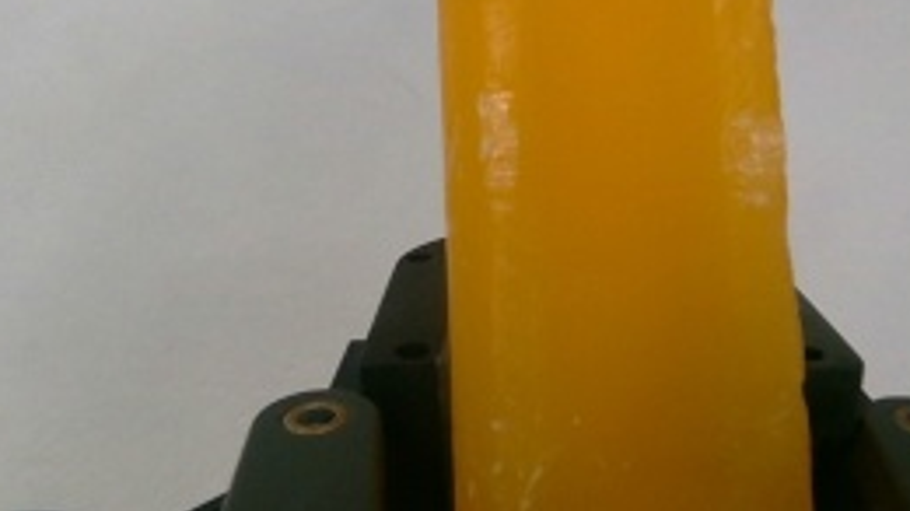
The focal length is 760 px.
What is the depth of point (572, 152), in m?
0.076
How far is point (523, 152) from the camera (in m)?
0.076
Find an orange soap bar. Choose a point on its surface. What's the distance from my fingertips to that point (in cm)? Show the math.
Where the fingertips would meet: pixel (562, 289), depth ≈ 10.8 cm
Orange soap bar: pixel (628, 418), depth ≈ 7.3 cm
Forward = object depth - fingertip depth = 7.3 - 10.8 = -3.5 cm
Right of the fingertips ≈ 0.5 cm
Down from the fingertips ≈ 1.4 cm
Distance = √(forward² + right² + down²) = √((-3.5)² + 0.5² + 1.4²) = 3.8 cm
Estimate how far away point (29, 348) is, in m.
0.184
